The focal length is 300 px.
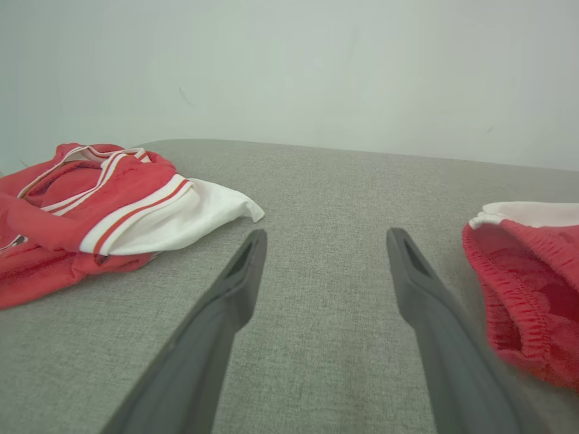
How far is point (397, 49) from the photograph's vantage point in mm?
505

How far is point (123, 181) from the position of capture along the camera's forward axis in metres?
0.267

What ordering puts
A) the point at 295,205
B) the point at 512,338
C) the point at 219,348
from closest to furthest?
the point at 219,348
the point at 512,338
the point at 295,205

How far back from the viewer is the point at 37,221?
21.7 centimetres

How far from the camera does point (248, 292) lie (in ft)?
0.290

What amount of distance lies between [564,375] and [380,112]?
52.1 cm

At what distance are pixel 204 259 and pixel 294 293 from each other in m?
0.079

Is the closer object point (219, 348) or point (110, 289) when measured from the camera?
point (219, 348)

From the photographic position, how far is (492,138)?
1.762 feet

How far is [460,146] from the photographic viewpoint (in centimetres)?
55.9

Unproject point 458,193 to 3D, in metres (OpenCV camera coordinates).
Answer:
(0.182, -0.025, 0.300)

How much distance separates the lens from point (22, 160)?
82.2 centimetres

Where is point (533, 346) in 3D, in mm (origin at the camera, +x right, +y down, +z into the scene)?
(124, 66, 131)

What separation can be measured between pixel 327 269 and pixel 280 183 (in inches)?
5.71

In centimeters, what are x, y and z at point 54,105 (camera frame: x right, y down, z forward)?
(-52.7, -25.2, 71.3)

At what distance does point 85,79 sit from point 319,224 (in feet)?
2.208

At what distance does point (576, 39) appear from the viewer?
42.8 centimetres

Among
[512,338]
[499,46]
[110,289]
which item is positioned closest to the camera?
[512,338]

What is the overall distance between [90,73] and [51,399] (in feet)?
2.270

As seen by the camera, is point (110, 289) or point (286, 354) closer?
point (286, 354)

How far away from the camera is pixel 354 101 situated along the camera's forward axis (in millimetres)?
563

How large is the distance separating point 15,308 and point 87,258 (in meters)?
0.067

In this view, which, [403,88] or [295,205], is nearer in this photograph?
[295,205]
